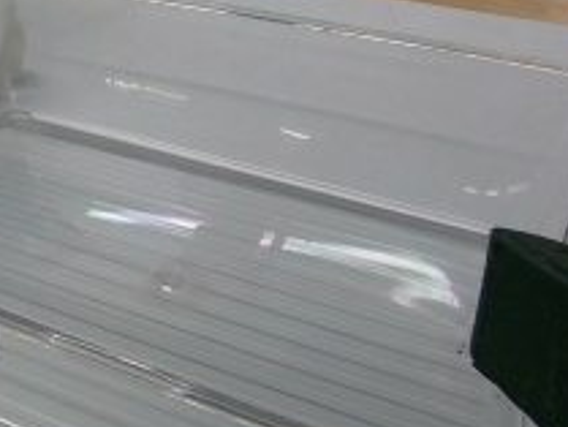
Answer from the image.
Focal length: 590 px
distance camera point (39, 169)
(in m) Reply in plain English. Relative to the camera, point (39, 169) sits at a depth of 0.265 metres.
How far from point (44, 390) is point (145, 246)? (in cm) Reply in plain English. The real-world distance between point (145, 246) and point (44, 390) is approximately 7.3 centimetres.
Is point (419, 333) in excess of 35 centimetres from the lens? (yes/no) no
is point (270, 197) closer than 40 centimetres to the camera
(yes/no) yes
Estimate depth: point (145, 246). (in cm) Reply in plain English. Along the camera's viewing axis, point (145, 246) is 23.8 centimetres out.
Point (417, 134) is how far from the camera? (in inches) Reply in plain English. Along the camera's viewing axis, point (417, 134) is 12.2 inches out.
